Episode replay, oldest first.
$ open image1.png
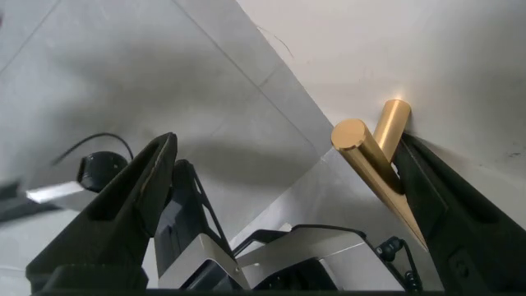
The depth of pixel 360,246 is 26.3 inches.
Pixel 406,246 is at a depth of 26.6 inches.
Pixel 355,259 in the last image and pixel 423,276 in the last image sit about 6.3 inches from each other.
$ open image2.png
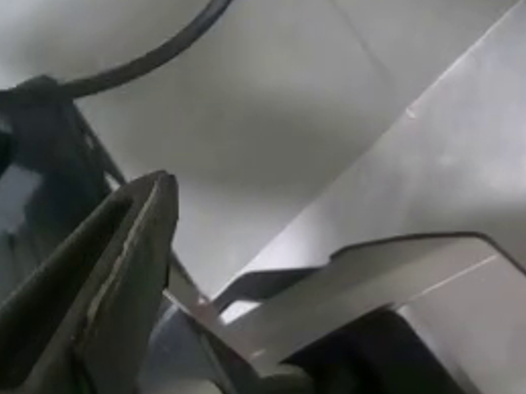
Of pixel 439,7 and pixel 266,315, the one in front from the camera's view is pixel 266,315.
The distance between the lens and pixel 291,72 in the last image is 32.7 inches.
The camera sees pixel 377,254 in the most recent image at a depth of 28.9 inches.
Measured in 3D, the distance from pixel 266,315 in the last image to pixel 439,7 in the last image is 17.8 inches.
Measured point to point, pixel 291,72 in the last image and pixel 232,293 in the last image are 10.9 inches apart.
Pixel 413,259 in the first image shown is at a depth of 26.2 inches.
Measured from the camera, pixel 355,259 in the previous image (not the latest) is 25.8 inches away.
